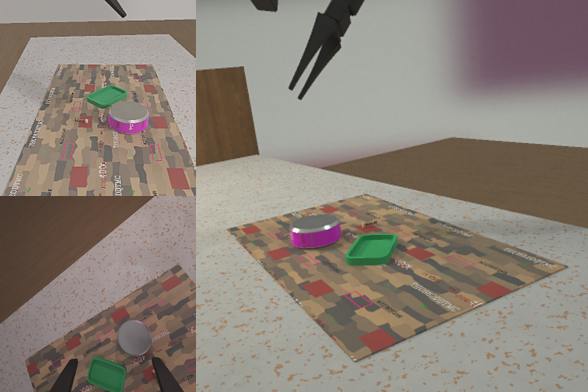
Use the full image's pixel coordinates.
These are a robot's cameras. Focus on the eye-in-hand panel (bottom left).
<question>The tray sideways from the fingers: how far? Use a full sentence.</question>
<answer>The left/right gap between the gripper fingers and the tray measures 1.6 centimeters left.</answer>
<question>Tell me the along-axis distance from the gripper's tips to the tray. Use a full sentence.</question>
<answer>Moving straight along its axis, the tool tip reaches the level of the tray after 15.0 centimeters.</answer>
<question>What left-right shift would put the TCP in line with the can? Use a full sentence.</question>
<answer>With respect to the gripper tips, the lateral displacement of the can is 5.2 centimeters right.</answer>
<question>How deep is the can relative to the fingertips, in the gripper's pointing direction? Use a full sentence.</question>
<answer>Along the tool axis, the can sits beyond the tool tip by 16.6 centimeters.</answer>
